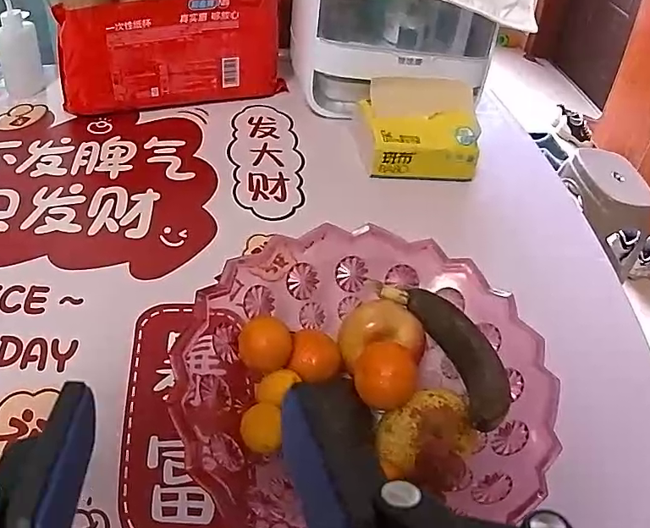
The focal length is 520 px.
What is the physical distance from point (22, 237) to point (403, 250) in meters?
0.357

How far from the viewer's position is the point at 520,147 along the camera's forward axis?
687mm

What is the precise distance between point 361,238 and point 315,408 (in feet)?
1.038

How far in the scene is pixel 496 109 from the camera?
0.751 meters

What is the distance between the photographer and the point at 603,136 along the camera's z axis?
2.056 meters

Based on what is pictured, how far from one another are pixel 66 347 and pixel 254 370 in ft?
0.523

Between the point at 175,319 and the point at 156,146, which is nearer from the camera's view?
the point at 175,319

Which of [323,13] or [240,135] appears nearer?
[323,13]

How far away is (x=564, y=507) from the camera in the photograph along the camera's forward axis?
1.155ft

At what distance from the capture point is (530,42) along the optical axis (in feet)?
9.672

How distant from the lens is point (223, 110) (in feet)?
2.087

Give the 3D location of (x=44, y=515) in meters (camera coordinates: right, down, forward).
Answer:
(-0.043, 0.042, 0.067)

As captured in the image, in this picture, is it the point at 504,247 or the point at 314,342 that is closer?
the point at 314,342

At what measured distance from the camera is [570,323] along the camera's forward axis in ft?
1.583

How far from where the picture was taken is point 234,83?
633 millimetres

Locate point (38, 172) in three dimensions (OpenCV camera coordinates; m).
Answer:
(-0.316, -0.105, 0.507)

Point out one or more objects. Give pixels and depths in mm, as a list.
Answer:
- dark banana [459,359]: 367 mm
- pink plastic fruit bowl [355,251]: 418 mm
- red package [169,62]: 575 mm
- yellow tissue box [421,144]: 560 mm
- grey stool [608,189]: 1283 mm
- cloth-covered white appliance [406,15]: 563 mm

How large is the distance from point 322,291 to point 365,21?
34.0cm
